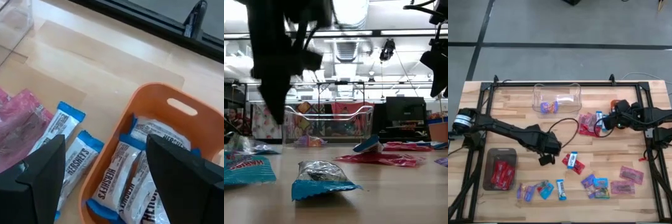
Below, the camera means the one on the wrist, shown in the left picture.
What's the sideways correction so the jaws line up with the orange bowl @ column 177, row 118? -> Roughly 9 cm to the right for the orange bowl @ column 177, row 118.
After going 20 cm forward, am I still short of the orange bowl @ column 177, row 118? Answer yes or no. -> no
